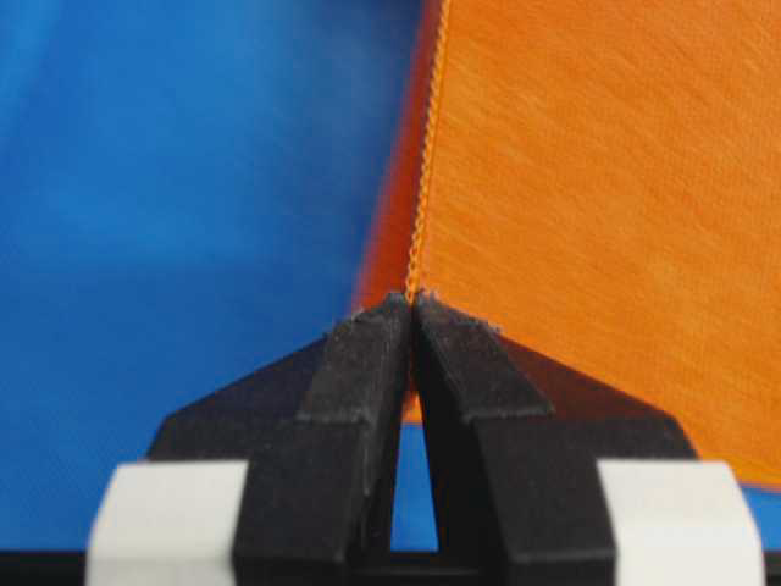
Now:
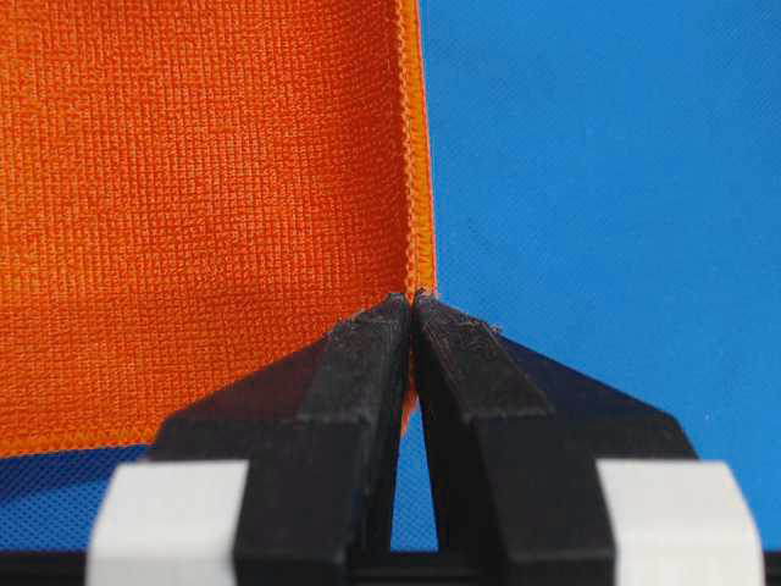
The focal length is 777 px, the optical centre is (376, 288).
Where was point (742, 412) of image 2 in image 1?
out of view
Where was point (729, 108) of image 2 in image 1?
out of view
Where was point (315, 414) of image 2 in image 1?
on the gripper
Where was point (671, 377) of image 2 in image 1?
out of view
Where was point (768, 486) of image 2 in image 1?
out of view
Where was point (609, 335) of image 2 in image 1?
out of view
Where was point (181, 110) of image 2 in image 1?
out of view
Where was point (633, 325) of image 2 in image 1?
out of view
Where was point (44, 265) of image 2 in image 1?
out of view
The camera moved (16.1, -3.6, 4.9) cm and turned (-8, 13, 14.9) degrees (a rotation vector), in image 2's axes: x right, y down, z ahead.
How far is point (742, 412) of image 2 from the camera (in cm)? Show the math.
In image 1: out of view, so can't triangulate
Estimated depth ≈ 22.4 cm
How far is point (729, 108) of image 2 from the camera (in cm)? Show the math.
In image 1: out of view, so can't triangulate
Estimated depth ≈ 23.0 cm
